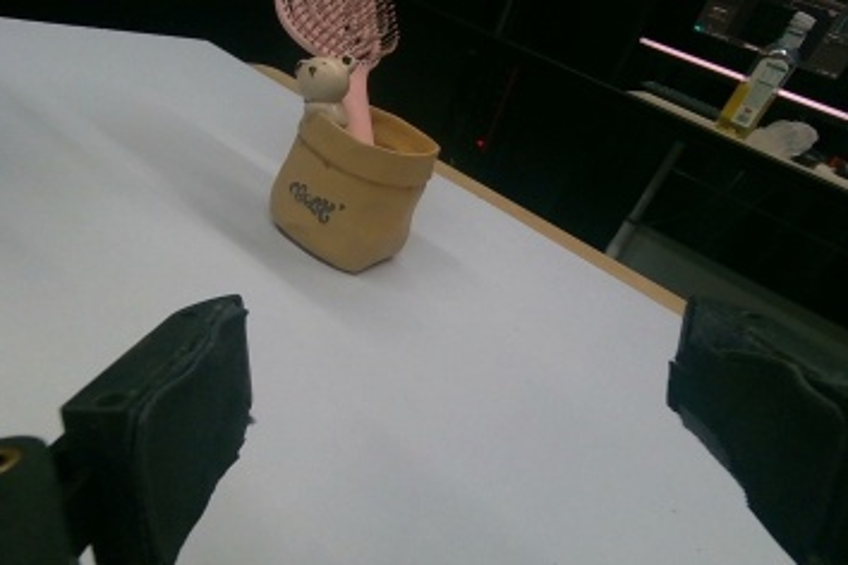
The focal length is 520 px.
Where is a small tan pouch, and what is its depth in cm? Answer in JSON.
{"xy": [348, 187], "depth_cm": 27.4}
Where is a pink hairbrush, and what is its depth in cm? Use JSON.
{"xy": [336, 27], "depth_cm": 30.0}
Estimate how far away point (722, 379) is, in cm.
7.6
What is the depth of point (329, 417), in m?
0.209
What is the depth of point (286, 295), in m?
0.266
